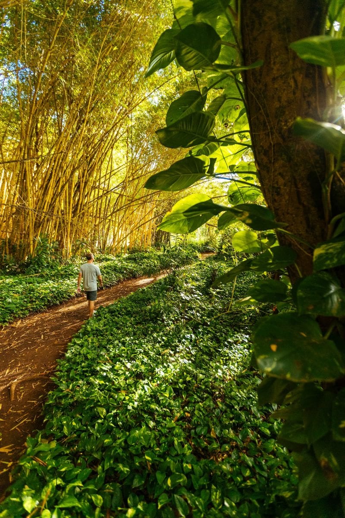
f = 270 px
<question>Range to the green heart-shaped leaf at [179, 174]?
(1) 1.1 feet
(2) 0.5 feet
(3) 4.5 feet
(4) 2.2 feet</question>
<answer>3</answer>
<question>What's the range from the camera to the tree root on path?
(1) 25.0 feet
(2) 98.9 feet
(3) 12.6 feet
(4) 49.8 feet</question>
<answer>3</answer>
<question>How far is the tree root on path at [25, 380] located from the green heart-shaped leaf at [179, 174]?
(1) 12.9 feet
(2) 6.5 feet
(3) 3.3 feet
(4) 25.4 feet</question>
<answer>1</answer>
